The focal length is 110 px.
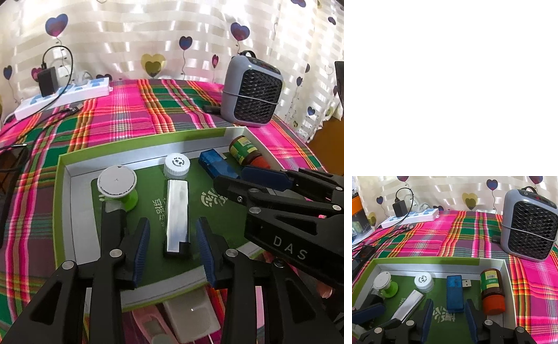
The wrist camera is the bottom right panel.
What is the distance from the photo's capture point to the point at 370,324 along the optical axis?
0.361ft

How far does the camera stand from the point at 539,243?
154 millimetres

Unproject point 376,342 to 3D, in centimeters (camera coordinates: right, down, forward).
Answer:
(-5.2, 5.2, 4.2)

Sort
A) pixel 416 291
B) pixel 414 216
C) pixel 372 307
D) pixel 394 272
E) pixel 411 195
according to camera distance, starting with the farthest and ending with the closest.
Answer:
pixel 411 195 → pixel 414 216 → pixel 394 272 → pixel 416 291 → pixel 372 307

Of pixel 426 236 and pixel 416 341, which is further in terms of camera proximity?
pixel 426 236

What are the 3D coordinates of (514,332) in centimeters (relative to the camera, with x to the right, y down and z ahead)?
(4.7, 5.3, 6.0)

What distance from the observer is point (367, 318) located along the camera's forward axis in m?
0.092

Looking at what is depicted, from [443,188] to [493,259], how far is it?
365mm

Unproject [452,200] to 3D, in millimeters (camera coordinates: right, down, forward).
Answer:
(-7, -242, 397)

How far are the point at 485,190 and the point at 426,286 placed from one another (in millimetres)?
386

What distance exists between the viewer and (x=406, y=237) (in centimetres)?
29.2

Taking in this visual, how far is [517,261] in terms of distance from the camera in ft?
0.613

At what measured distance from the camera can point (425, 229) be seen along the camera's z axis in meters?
0.306

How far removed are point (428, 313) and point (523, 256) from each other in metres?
0.195

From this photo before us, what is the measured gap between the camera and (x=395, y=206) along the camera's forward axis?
1.142 ft

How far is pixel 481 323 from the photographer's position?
7.4 cm

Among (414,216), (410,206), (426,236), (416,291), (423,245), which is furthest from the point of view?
(410,206)

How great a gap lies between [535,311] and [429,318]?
15.1 cm

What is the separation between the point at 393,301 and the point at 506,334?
0.161m

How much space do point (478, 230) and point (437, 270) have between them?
0.566 feet

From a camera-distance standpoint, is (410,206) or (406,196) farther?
(410,206)

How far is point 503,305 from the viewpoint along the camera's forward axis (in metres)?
0.107

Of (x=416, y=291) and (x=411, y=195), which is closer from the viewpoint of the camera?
(x=416, y=291)
